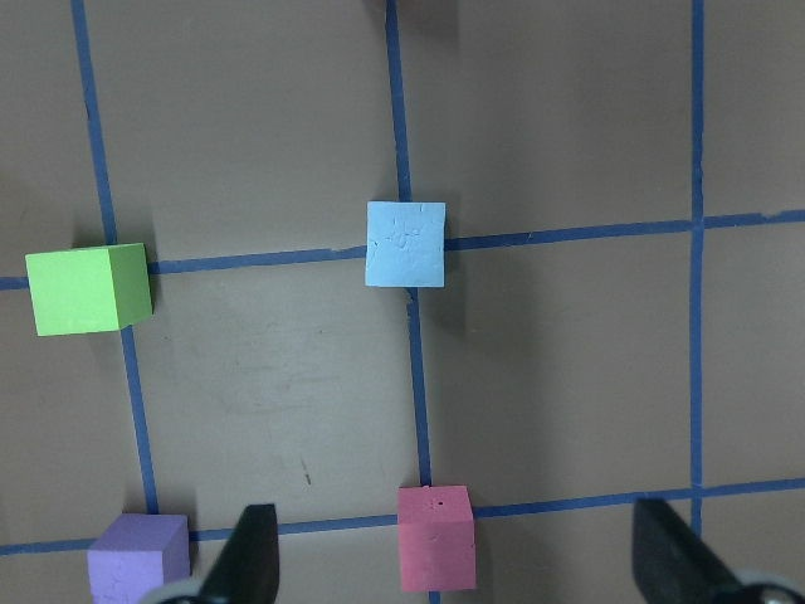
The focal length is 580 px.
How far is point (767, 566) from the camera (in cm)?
53.0
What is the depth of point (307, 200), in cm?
47.2
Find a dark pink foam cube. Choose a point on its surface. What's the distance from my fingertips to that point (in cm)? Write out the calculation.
Where the fingertips would meet: at (451, 513), depth ≈ 16.0 cm
Dark pink foam cube: at (434, 515), depth ≈ 47.1 cm
Ahead = object depth − fingertip depth = 47.1 − 16.0 = 31.1 cm
Right of the fingertips ≈ 1.1 cm
Down from the fingertips ≈ 11.3 cm
Total distance = √(ahead² + right² + down²) = √(31.1² + 1.1² + 11.3²) = 33.1 cm
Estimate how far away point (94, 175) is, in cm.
46.6
